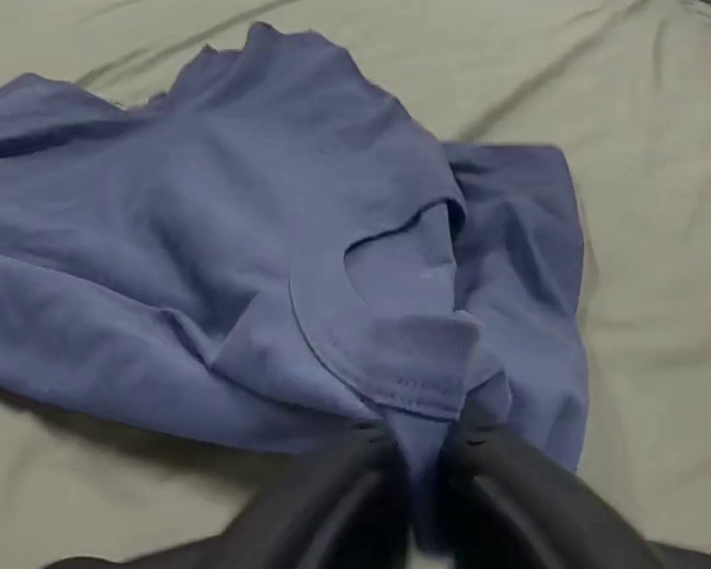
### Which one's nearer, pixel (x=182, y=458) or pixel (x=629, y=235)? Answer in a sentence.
Between pixel (x=182, y=458) and pixel (x=629, y=235), the one closer to the camera is pixel (x=182, y=458).

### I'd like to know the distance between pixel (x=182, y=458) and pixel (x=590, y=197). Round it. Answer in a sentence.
The Euclidean distance from pixel (x=182, y=458) to pixel (x=590, y=197) measures 30 centimetres.

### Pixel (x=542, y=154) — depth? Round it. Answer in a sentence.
In camera coordinates, pixel (x=542, y=154) has a depth of 31 centimetres.

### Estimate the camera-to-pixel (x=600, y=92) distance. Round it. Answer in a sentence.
Pixel (x=600, y=92) appears at a camera distance of 41 centimetres.

